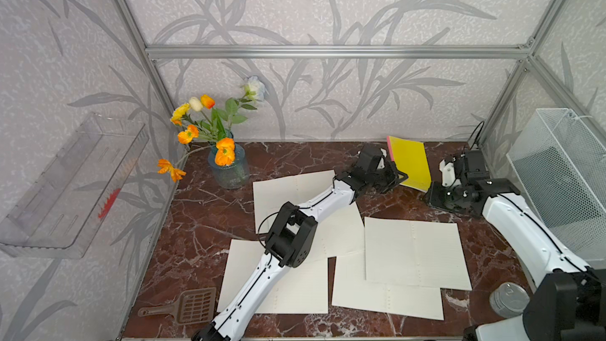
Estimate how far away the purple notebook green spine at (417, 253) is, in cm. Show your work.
Endpoints: (417, 220), (417, 286)
Real size ≈ 20.8 cm
Apparent size = 286 - 220 = 66 px
Focal length ≈ 310 px
Depth = focal length · real size / apparent size = 310 · 20.8 / 66 = 97.7 cm
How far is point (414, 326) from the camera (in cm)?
81.0
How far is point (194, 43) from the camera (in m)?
0.958
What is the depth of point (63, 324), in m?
0.682
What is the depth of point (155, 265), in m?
0.914
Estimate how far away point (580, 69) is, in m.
0.808
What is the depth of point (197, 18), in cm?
90.3
